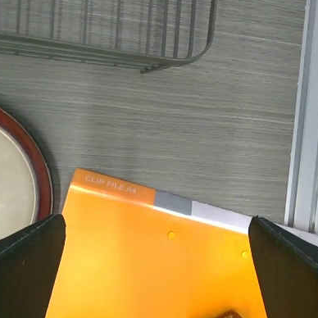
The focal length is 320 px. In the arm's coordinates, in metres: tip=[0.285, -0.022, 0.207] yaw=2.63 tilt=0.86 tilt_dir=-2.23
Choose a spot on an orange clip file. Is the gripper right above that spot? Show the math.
Orange clip file: pixel (151, 295)
Going straight down, the gripper lands at: (128, 194)
Offset right in the image ≈ 0.027 m
Offset up in the image ≈ -0.110 m
Image right, in the arm's axes = (cos(yaw), sin(yaw)) = (cos(2.63), sin(2.63)) = (-0.872, 0.490)
Image up, in the arm's axes = (-sin(yaw), cos(yaw)) = (-0.490, -0.872)
Move = offset right × image right + offset up × image up = 0.027 × (-0.872, 0.490) + (-0.110) × (-0.490, -0.872) = (0.030, 0.109) m
New position = tip + move = (0.285, -0.022) + (0.030, 0.109) = (0.315, 0.087) m
Length of the move = √(0.030² + 0.109²) = 0.113 m
Lined up (within 0.02 m)? 0.113 ≥ 0.02, so no
